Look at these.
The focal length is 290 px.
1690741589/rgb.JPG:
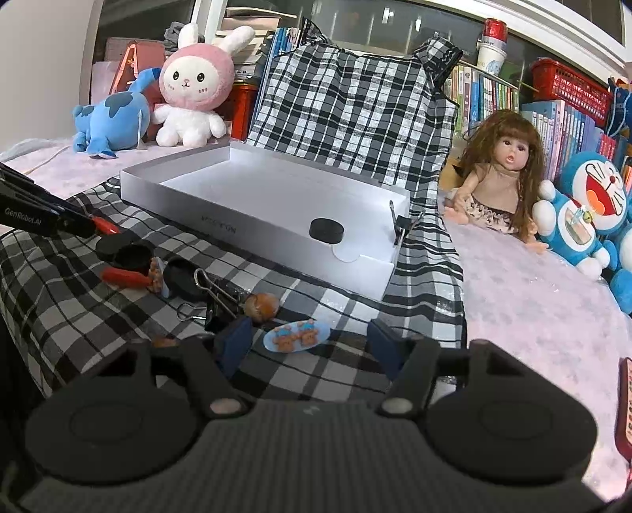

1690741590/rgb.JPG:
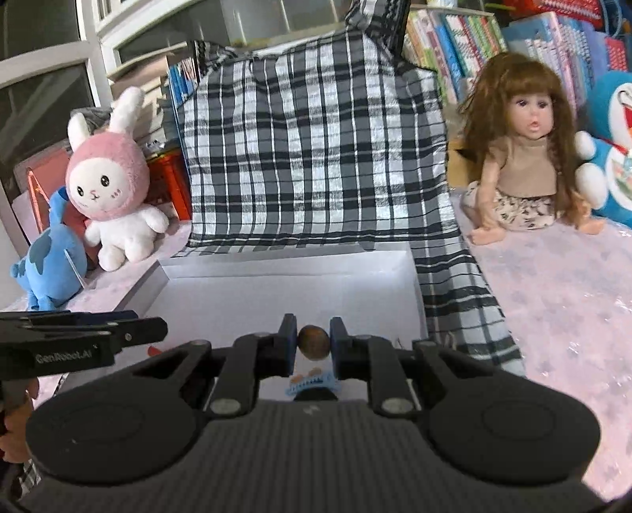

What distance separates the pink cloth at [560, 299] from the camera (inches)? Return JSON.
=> {"answer_in": 7.9}
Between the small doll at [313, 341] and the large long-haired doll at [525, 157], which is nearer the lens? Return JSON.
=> {"answer": "small doll"}
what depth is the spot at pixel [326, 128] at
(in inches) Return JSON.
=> {"answer_in": 14.9}
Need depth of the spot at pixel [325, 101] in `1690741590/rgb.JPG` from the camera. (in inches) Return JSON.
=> {"answer_in": 14.4}
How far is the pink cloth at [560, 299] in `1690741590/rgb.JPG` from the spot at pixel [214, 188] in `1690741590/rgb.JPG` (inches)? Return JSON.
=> {"answer_in": 18.4}
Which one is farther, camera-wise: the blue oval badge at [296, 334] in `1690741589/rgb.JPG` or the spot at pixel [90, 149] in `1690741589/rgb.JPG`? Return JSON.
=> {"answer": "spot at pixel [90, 149] in `1690741589/rgb.JPG`"}
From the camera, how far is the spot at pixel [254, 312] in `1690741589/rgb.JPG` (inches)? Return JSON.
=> {"answer_in": 6.8}
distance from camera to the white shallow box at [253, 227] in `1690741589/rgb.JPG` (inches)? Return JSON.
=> {"answer_in": 9.1}
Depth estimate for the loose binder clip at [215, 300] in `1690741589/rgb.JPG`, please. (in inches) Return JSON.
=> {"answer_in": 6.5}
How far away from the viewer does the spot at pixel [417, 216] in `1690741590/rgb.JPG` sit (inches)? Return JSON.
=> {"answer_in": 14.0}
